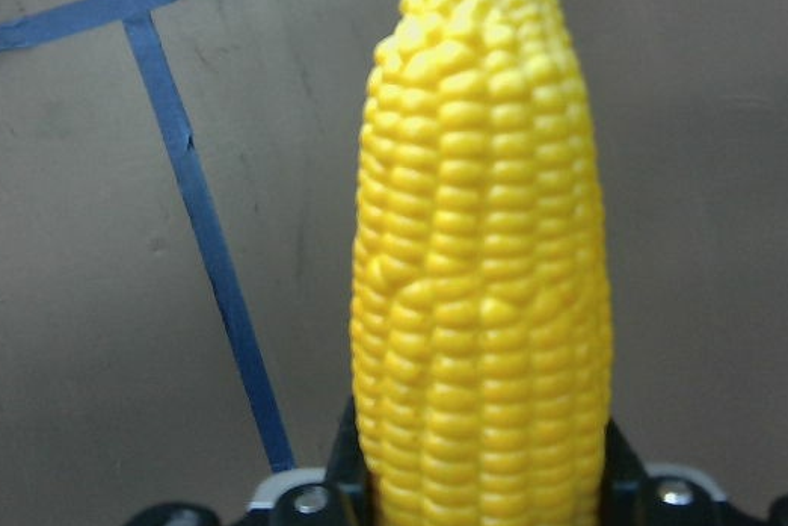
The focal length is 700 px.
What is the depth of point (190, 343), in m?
0.25
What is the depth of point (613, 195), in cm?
22.7
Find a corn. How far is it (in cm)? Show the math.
Location: (480, 293)
Opposite edges: (358, 190), (600, 190)
Apparent span = 600 - 358 = 242 px
Actual span ≈ 3.8 cm
Distance from the camera = focal length * actual span / apparent span = 700 * 3.8 / 242 = 11.0 cm
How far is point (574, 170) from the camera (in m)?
0.10
